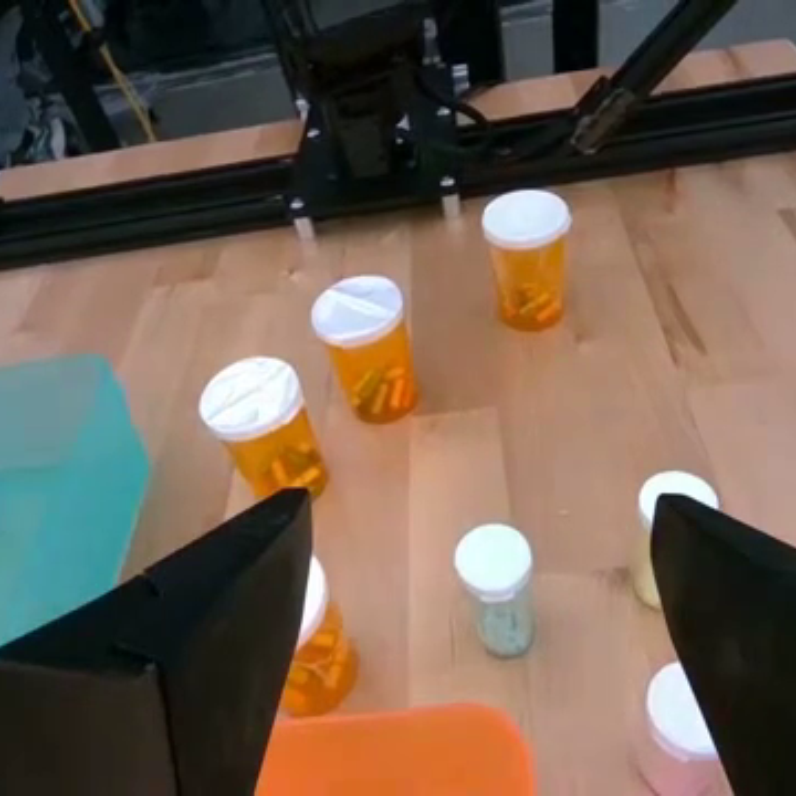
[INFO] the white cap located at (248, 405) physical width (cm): 4.5
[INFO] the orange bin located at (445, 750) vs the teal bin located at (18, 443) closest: orange bin
